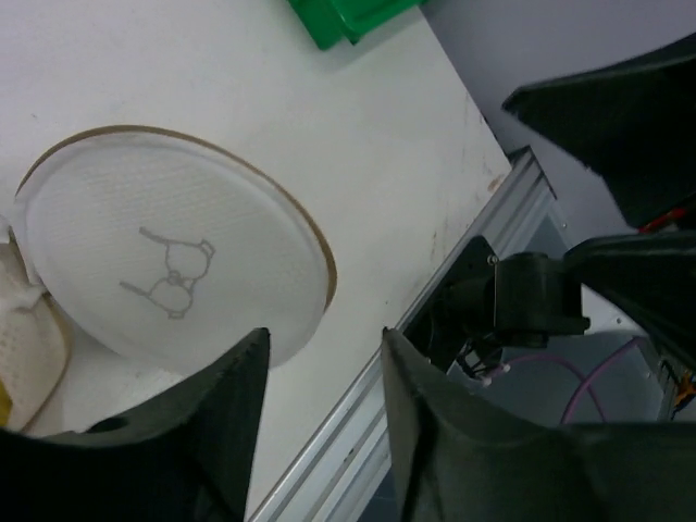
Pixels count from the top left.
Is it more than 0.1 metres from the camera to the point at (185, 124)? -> yep
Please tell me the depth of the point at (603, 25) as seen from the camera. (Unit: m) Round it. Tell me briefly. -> Roughly 0.49 metres.
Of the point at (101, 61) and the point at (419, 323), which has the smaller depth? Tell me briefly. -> Closer: the point at (101, 61)
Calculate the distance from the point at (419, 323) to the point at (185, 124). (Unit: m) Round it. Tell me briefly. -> Roughly 0.30 metres.
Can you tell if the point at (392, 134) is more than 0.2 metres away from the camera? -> yep
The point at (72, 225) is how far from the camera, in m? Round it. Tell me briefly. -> Estimated at 0.20 metres.
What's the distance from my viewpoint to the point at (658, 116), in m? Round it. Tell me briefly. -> 0.19 metres from the camera.
